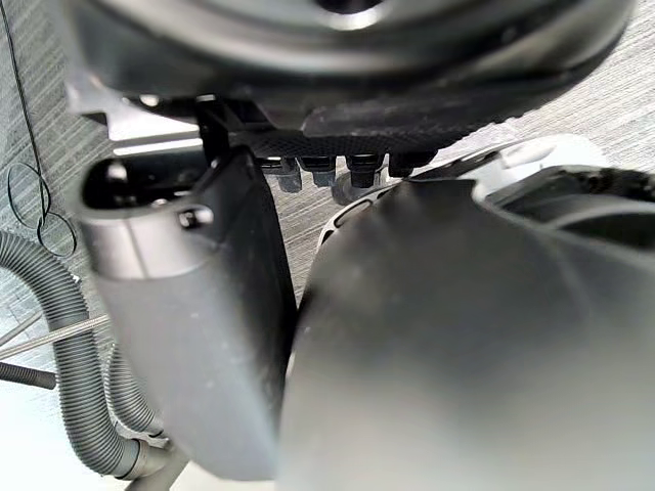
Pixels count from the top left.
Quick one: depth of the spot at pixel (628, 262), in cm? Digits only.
6.7

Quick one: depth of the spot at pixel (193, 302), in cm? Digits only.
4.9

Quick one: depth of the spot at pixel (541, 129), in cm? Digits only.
57.5

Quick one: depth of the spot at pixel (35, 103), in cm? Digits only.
79.0

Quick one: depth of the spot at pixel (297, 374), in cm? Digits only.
6.6

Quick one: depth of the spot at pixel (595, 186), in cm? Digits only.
10.6

